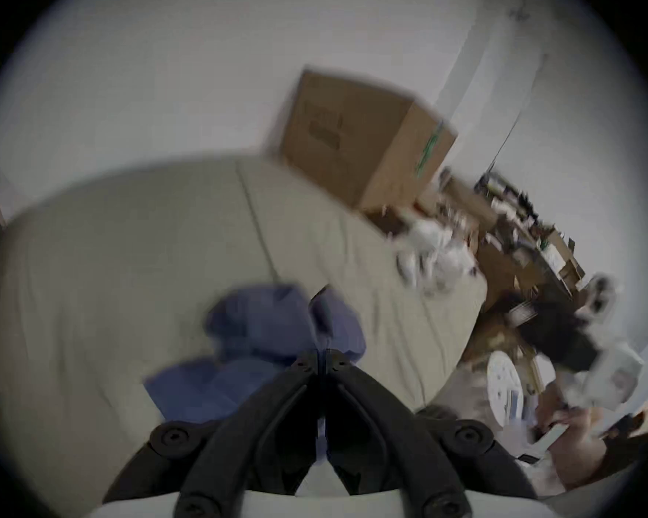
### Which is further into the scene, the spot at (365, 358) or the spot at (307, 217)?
the spot at (307, 217)

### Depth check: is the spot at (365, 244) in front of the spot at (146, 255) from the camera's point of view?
no

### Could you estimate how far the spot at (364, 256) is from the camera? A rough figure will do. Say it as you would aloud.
fifty-nine centimetres

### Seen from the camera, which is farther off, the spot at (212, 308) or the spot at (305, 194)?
the spot at (305, 194)

